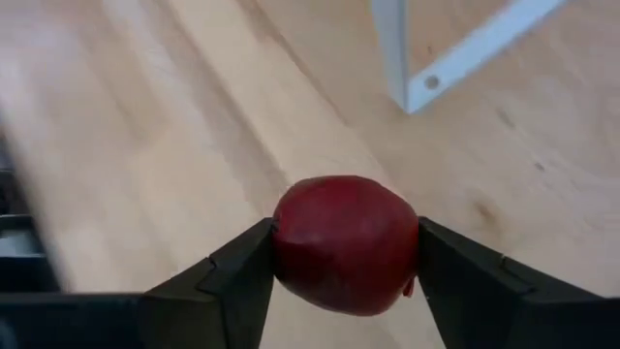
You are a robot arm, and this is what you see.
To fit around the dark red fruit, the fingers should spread 0.043 metres.
